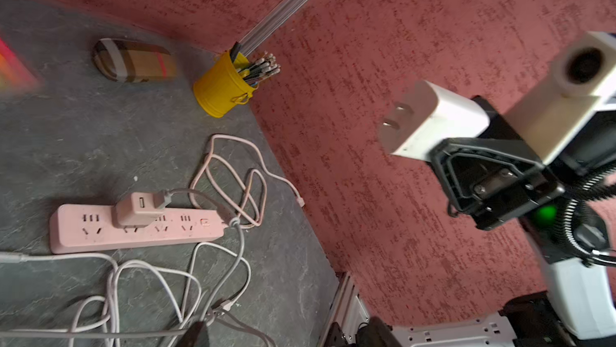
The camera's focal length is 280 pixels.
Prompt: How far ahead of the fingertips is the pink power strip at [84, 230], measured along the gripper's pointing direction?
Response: 17.8 centimetres.

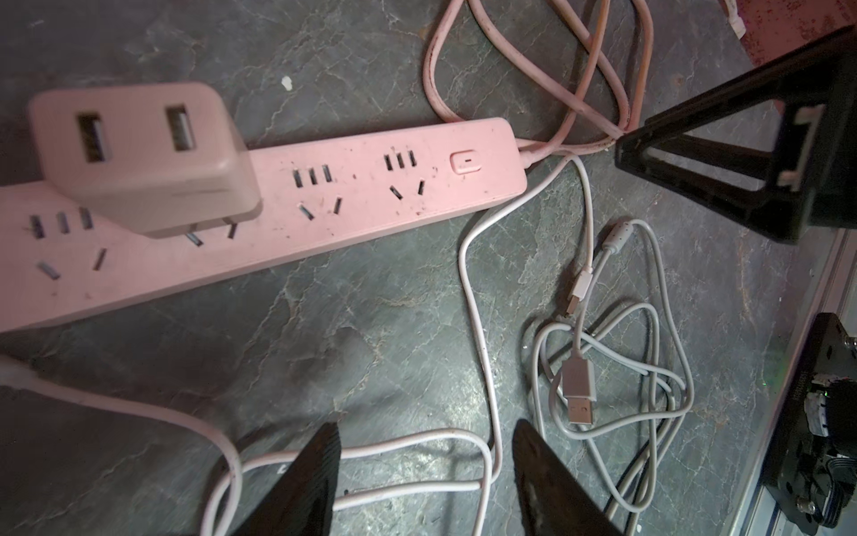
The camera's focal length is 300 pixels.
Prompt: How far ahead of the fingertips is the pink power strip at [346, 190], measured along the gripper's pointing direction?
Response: 7.4 centimetres.

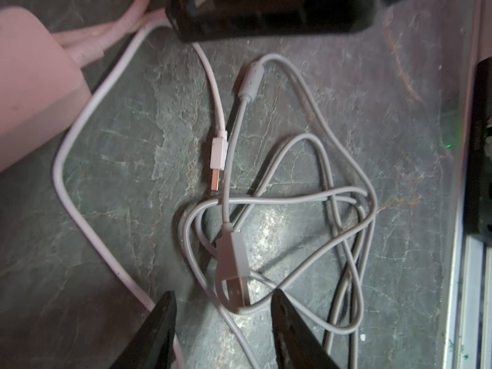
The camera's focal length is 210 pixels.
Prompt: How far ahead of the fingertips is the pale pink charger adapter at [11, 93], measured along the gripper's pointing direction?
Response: 3.2 centimetres.

